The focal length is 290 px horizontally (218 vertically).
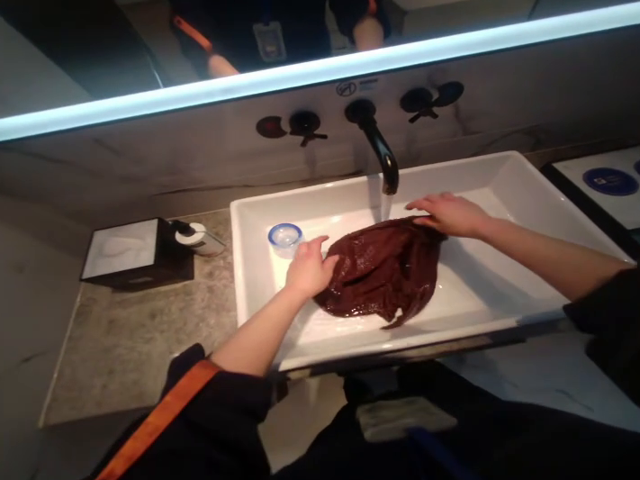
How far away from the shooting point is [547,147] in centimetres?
72.2

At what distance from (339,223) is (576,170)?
0.554m

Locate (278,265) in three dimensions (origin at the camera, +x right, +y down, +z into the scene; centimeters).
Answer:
(-9.2, 7.2, 65.8)

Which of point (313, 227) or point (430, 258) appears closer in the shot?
point (430, 258)

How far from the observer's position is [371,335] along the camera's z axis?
531 millimetres

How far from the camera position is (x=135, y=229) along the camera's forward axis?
60.9 cm

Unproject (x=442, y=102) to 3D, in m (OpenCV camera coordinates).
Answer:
(0.226, -0.337, 0.489)

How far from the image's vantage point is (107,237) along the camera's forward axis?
60.6 cm

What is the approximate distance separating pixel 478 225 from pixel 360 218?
11.59 inches

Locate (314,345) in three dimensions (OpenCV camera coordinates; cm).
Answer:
(-0.9, 23.2, 52.2)

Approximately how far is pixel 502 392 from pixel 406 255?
1026 millimetres

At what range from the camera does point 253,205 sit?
562 millimetres

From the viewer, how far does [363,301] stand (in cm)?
55.2

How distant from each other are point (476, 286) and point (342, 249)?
0.264 m

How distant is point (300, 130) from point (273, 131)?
0.049m

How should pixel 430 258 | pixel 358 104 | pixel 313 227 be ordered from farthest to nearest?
pixel 313 227 > pixel 430 258 > pixel 358 104

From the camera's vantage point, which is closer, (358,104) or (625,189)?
(358,104)

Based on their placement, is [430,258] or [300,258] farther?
[430,258]

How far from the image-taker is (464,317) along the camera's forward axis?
21.07 inches

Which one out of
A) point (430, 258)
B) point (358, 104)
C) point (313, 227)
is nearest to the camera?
point (358, 104)

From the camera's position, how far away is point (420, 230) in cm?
52.6

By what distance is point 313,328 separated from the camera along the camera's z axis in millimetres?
546

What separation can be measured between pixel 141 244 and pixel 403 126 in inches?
23.90
